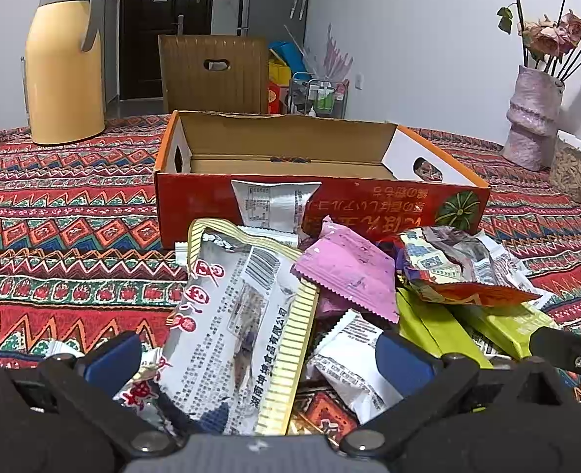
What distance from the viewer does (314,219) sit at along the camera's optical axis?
1.030 feet

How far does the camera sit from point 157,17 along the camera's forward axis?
3.869 meters

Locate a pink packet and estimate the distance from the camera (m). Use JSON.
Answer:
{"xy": [349, 274], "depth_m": 0.237}

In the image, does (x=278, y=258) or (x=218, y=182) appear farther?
(x=218, y=182)

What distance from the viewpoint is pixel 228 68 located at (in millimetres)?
1163

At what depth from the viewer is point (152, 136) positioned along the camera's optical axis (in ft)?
1.885

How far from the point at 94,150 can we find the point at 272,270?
0.425 meters

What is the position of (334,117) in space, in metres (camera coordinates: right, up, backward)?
(0.279, 0.732, -2.179)

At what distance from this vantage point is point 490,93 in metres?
1.009

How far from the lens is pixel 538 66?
0.649m

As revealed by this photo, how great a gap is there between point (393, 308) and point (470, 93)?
1176 mm

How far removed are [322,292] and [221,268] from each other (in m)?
0.077

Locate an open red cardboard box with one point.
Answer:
(314, 205)

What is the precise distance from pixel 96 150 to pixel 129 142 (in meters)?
0.058

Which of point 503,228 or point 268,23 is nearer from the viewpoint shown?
point 503,228

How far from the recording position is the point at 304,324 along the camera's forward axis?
0.211 meters

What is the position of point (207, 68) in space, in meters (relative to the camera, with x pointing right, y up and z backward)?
(-0.272, 0.569, -1.128)

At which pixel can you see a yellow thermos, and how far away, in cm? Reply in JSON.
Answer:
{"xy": [64, 63], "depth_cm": 45.6}

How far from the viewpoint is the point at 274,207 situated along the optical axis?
263 millimetres

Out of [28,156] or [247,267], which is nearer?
[247,267]
